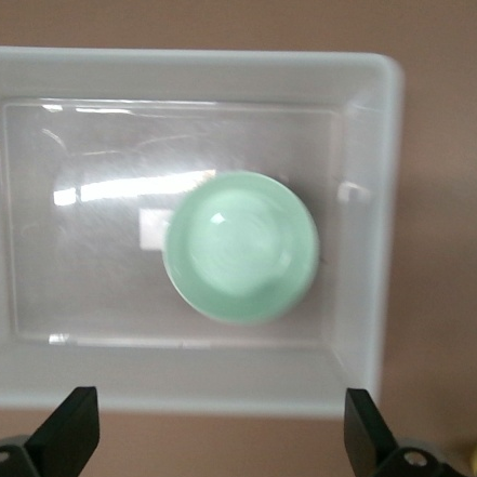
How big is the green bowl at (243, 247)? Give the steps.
True size ≈ 12.8 cm
Edge pixels: (182, 297), (301, 201)
Size in pixels = √((301 − 182)² + (297 − 201)²) = 153 px
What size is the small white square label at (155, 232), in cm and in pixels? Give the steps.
True size ≈ 3.6 cm
Edge pixels: (155, 209), (155, 250)
Size in pixels = 250 − 209 = 41 px
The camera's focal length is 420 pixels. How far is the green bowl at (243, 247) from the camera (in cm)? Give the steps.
Depth = focal length × true size ÷ size in pixels = 420 × 12.8 ÷ 153 = 35.1 cm
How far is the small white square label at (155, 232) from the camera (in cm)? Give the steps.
Depth = focal length × true size ÷ size in pixels = 420 × 3.6 ÷ 41 = 36.9 cm
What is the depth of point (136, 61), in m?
0.269
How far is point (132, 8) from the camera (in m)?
0.344
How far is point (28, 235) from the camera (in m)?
0.370
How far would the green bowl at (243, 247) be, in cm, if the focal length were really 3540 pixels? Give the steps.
Depth = focal length × true size ÷ size in pixels = 3540 × 12.8 ÷ 153 = 296.2 cm
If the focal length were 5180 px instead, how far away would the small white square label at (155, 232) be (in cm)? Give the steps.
Depth = focal length × true size ÷ size in pixels = 5180 × 3.6 ÷ 41 = 454.8 cm
